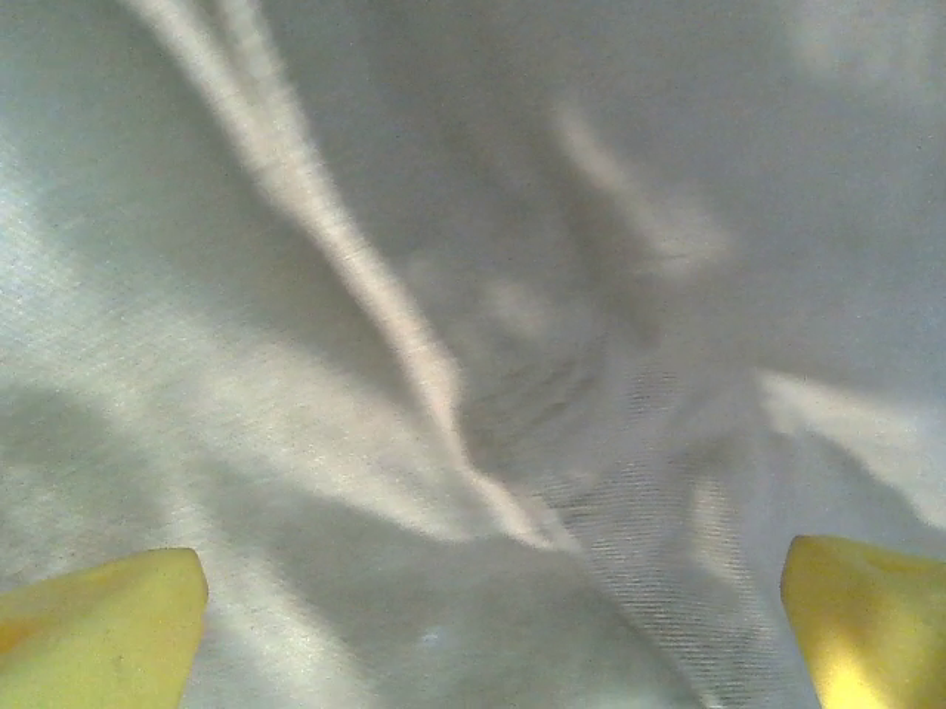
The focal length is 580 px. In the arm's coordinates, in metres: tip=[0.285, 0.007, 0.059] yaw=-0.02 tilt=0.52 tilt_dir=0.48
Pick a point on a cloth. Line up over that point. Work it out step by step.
Cloth: pixel (488, 324)
Spot straight below the gripper: (404, 477)
Error right in the image ≈ 0.020 m
Error up in the image ≈ 0.033 m
Image right, in the arm's axes = (cos(yaw), sin(yaw)) = (cos(-0.02), sin(-0.02)) = (1.000, -0.020)
Image up, in the arm's axes = (-sin(yaw), cos(yaw)) = (0.020, 1.000)
Move = error right × image right + error up × image up = 0.020 × (1.000, -0.020) + 0.033 × (0.020, 1.000) = (0.021, 0.033) m
New position = tip + move = (0.285, 0.007) + (0.021, 0.033) = (0.306, 0.040) m
Length of the move = √(0.021² + 0.033²) = 0.039 m
Lined up before moving (within 0.02 m)? 0.039 ≥ 0.02, so no
